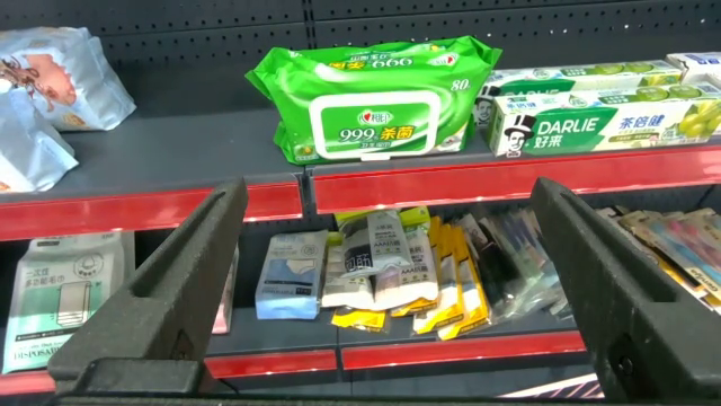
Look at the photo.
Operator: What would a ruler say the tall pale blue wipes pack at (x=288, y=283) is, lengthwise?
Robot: 174 mm
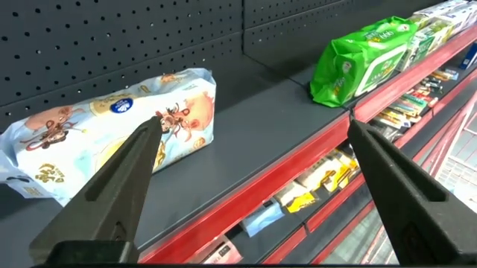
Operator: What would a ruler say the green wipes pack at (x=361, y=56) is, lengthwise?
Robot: 201 mm
